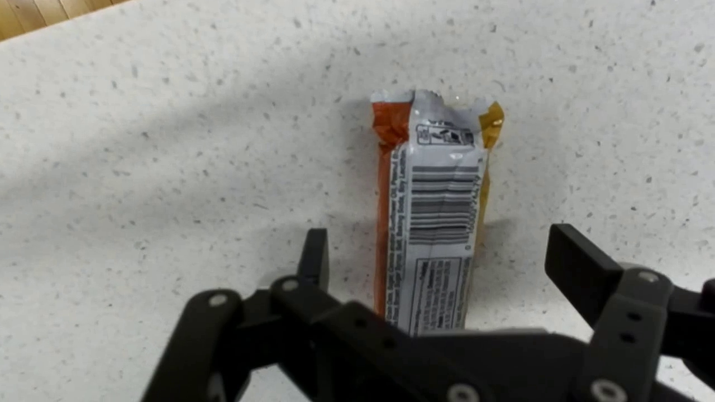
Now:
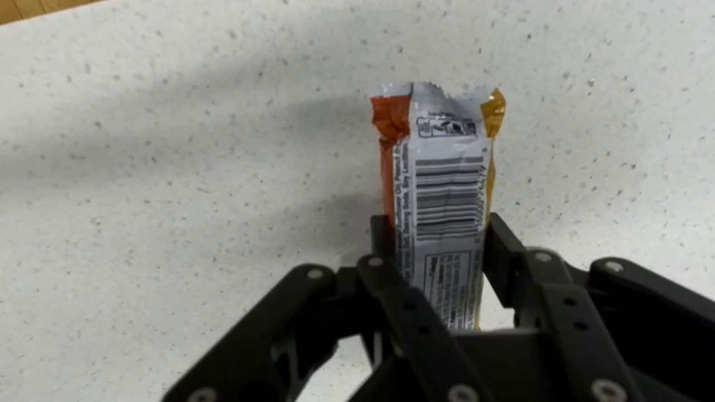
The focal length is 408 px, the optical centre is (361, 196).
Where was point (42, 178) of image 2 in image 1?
[84, 199]
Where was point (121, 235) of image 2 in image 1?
[168, 261]
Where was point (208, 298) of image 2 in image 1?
hidden
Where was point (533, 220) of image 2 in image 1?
[652, 229]
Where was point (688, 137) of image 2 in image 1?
out of view
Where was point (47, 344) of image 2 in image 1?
[86, 386]
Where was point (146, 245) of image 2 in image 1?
[195, 272]
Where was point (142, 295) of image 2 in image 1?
hidden
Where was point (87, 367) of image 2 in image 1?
out of view
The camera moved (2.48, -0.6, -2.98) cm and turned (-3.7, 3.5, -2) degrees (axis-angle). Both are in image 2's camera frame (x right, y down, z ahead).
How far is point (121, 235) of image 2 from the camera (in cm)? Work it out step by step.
Match in image 1: (168, 261)
Lens distortion: small
With the camera's turn undone = (168, 261) rotated by (3.7, -3.5, 2) degrees = (136, 228)
Parallax in x = 136 - 121 = 15 px
Pixels from centre = 136 - 361 = -225 px
Depth = (focal length * move right - pixels from centre * move ahead) / parallax = (408 * 2.48 - (-225) * (-2.98)) / 15 = (1011.84 - 670.5) / 15 = 341.34 / 15 = 22.8 cm
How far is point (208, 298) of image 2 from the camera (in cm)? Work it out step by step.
Match in image 1: hidden, so can't triangulate
Depth ~ 24.1 cm
